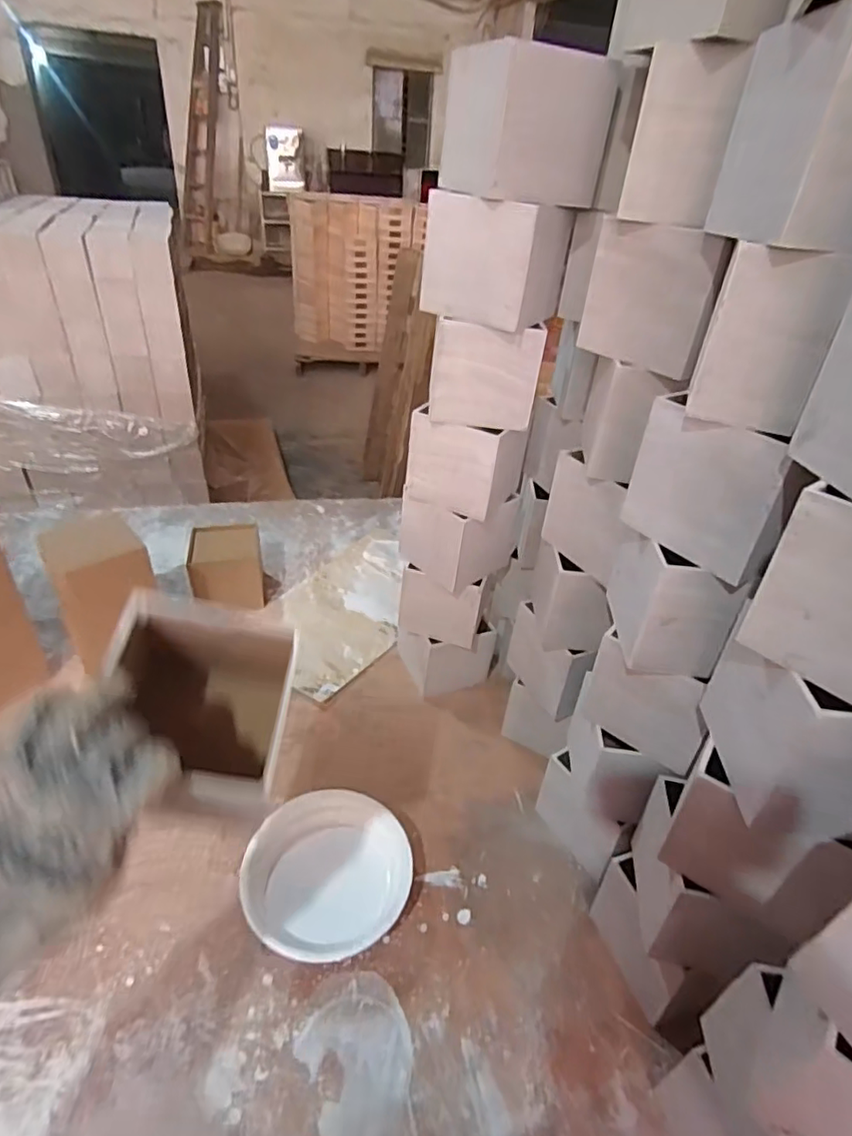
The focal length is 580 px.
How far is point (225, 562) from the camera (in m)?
0.96
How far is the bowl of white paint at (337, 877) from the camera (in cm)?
63.3
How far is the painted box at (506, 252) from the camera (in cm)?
60.1
